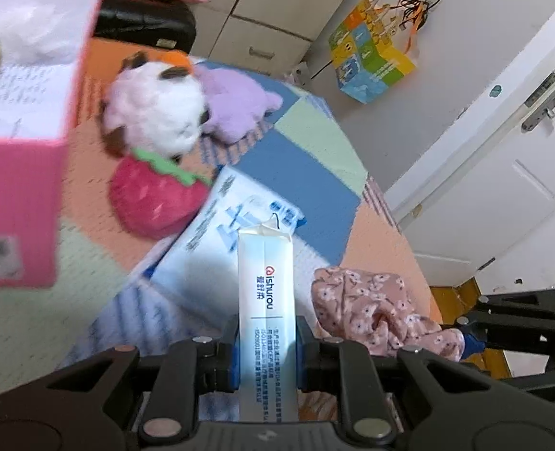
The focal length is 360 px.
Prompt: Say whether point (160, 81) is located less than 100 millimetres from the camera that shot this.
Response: No

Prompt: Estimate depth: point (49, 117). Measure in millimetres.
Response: The camera is 230 millimetres from point (49, 117).

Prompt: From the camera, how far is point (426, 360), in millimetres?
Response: Roughly 89 millimetres.

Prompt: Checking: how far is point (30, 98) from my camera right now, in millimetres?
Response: It's 230 millimetres away.

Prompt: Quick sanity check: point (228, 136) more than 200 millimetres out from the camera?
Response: Yes

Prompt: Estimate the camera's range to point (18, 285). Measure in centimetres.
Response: Depth: 15.1 centimetres.

